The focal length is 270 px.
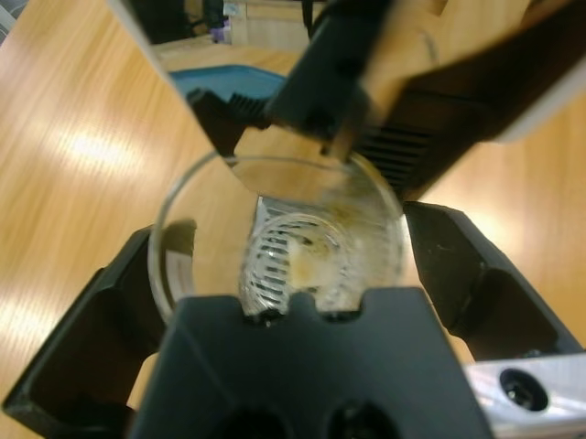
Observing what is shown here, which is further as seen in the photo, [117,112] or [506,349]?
[117,112]

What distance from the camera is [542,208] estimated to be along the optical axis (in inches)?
7.02

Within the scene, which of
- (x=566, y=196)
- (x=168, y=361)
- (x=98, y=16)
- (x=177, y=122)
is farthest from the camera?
(x=98, y=16)

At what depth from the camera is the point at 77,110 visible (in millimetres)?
230

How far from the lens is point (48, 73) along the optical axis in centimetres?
24.3

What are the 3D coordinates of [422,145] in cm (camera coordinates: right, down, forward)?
(3.7, -2.7, 8.1)

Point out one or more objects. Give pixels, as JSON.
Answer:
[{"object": "glass", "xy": [275, 238]}, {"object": "coffee", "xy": [320, 265]}]

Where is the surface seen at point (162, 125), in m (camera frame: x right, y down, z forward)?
(-0.110, -0.090, 0.218)

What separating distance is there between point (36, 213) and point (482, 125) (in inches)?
11.50

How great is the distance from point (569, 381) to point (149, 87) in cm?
29.3

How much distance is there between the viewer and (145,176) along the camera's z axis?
0.210 metres

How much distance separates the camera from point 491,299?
75 millimetres

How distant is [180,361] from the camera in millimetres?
46

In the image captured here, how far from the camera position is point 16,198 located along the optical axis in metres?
0.216

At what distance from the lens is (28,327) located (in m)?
0.191

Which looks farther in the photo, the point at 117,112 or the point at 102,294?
the point at 117,112

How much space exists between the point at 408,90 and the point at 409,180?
0.045 meters

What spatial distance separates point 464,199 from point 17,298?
33.0 cm
